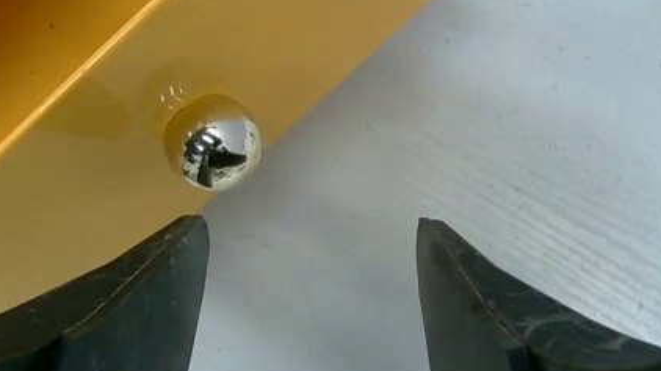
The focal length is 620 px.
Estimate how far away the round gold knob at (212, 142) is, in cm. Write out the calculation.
True size ≈ 2.0 cm
Edge pixels: (181, 174), (245, 110)
Apparent size = √((245 − 181)² + (174 − 110)²) = 91 px
Distance from the camera = focal length × true size / apparent size = 620 × 2.0 / 91 = 13.6 cm
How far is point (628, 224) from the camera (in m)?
0.245
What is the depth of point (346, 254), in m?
0.273
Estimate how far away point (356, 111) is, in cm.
28.4
